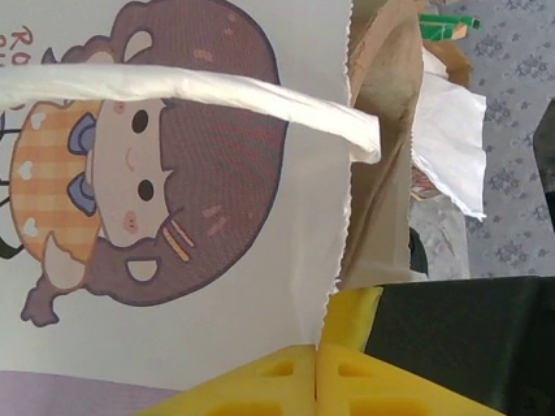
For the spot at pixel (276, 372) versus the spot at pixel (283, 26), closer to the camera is the spot at pixel (276, 372).
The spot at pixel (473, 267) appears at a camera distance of 83.2 cm.
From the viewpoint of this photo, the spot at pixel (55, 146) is 14.3 cm away.
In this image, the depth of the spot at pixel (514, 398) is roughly 10.8 cm.
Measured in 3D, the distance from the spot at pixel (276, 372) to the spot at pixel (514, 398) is 5.9 cm.
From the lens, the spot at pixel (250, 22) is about 12.7 cm away.
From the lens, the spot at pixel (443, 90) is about 67.3 cm away.
